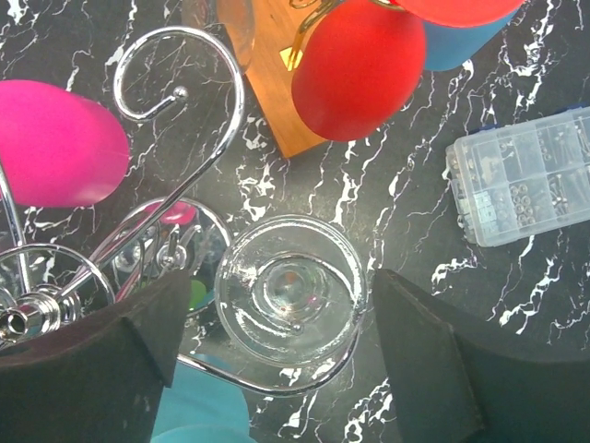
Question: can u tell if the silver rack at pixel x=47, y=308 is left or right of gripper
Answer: left

